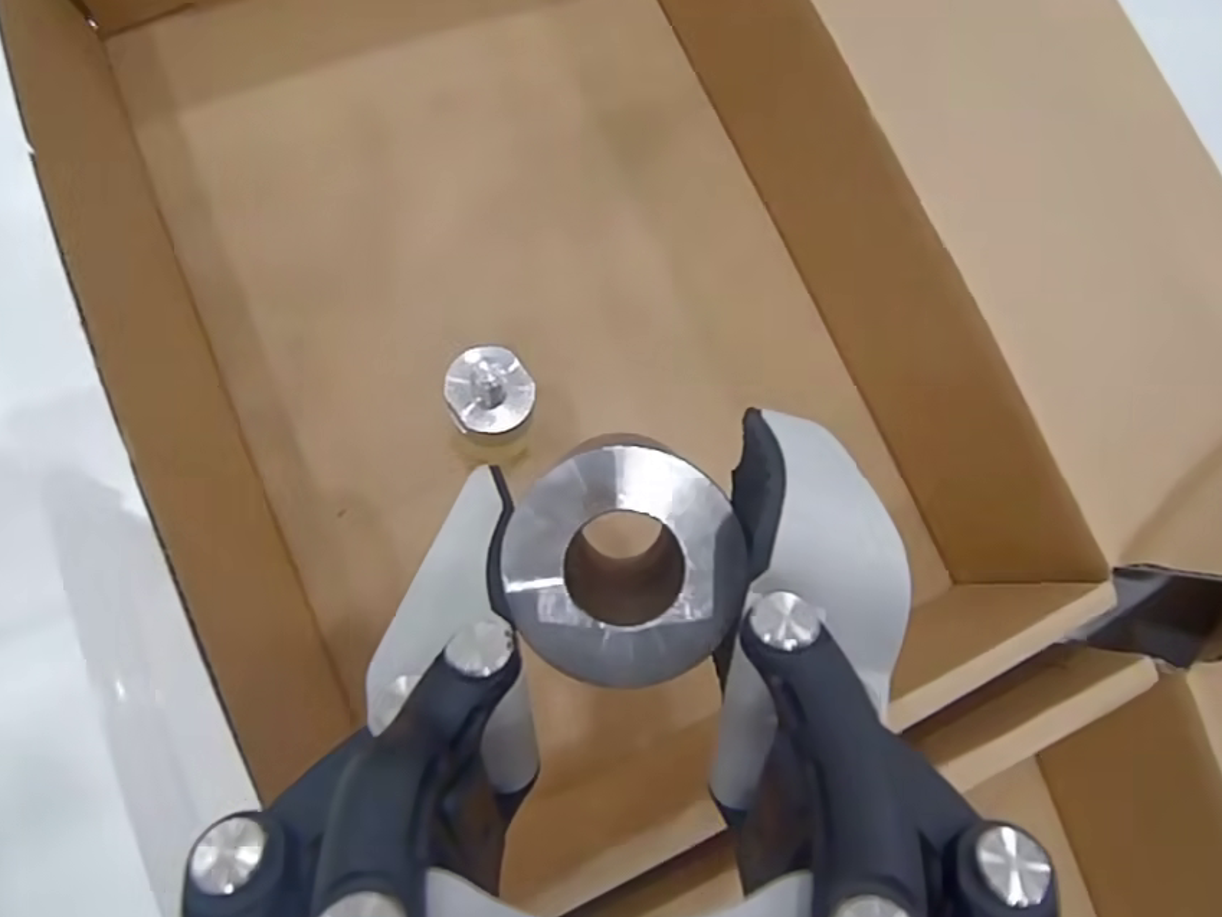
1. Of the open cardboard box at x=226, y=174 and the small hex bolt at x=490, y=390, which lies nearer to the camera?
small hex bolt
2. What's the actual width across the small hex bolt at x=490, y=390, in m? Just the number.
0.024
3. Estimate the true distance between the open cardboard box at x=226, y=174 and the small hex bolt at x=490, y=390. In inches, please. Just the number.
5.5
